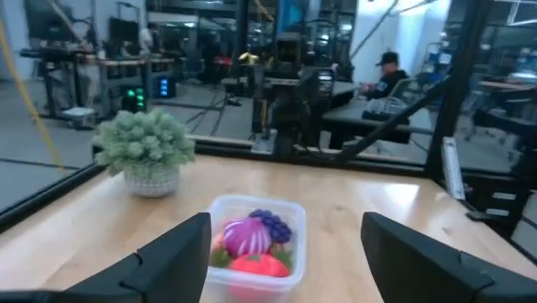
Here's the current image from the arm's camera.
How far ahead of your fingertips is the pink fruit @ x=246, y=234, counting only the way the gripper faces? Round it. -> 21 centimeters.
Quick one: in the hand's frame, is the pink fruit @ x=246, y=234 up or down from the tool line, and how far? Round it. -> Down by 13 centimeters.
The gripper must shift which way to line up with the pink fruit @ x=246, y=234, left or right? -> Left.
